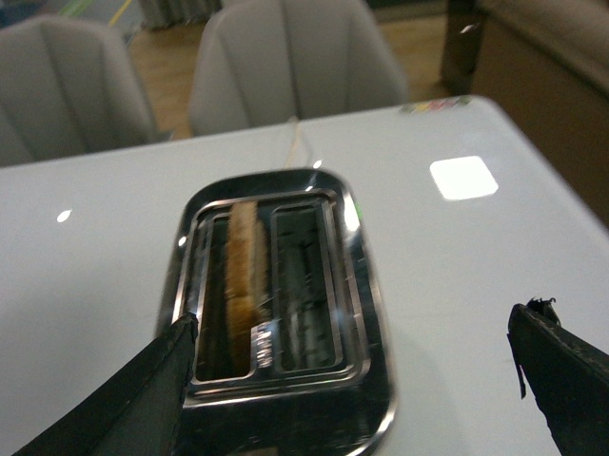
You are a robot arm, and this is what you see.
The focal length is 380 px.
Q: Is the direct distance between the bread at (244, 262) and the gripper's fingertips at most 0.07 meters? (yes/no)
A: No.
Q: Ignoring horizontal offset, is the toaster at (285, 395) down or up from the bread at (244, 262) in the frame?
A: Down.
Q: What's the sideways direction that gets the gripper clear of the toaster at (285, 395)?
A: Right.
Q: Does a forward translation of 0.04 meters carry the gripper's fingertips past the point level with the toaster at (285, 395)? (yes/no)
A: No.
